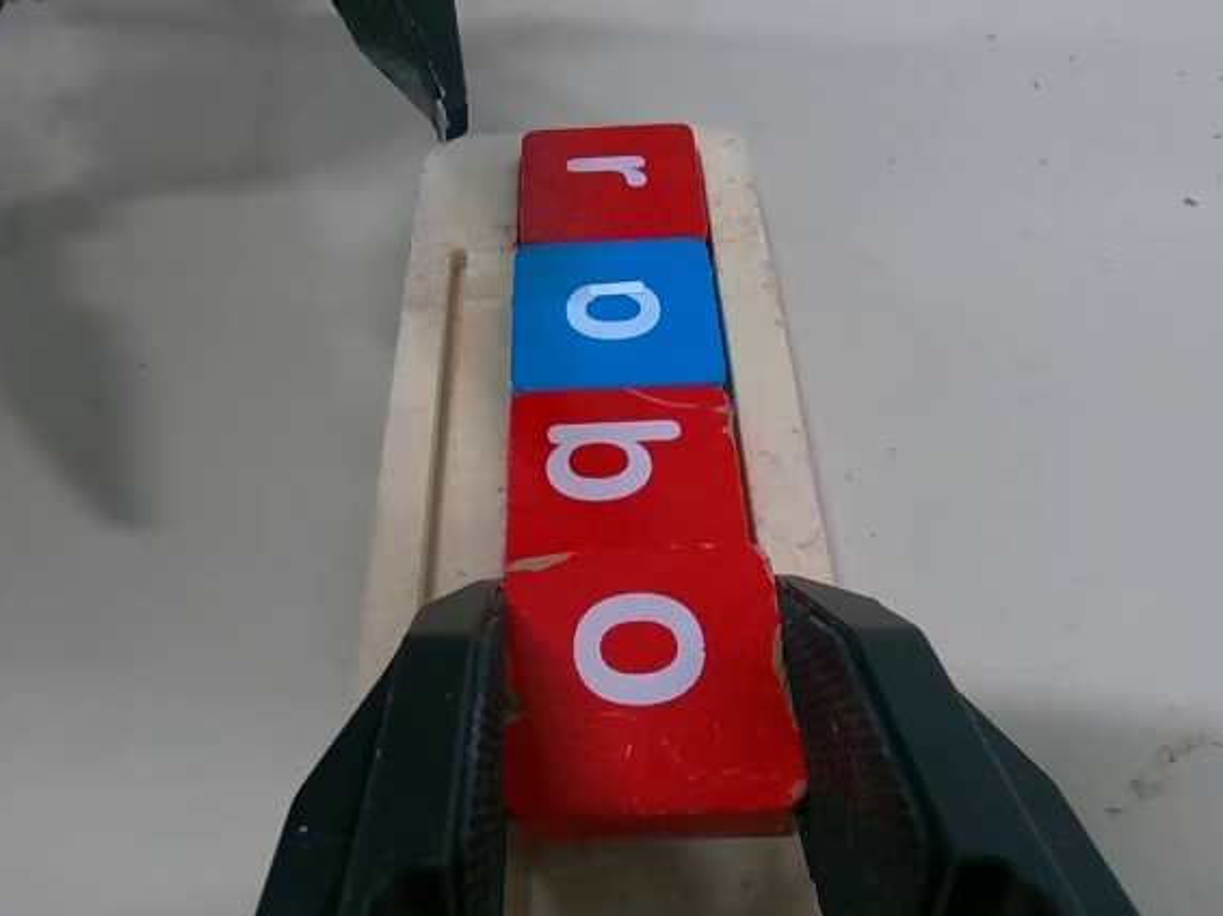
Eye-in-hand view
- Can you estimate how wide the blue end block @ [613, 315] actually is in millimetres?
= 31
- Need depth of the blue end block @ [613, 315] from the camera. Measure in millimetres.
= 130
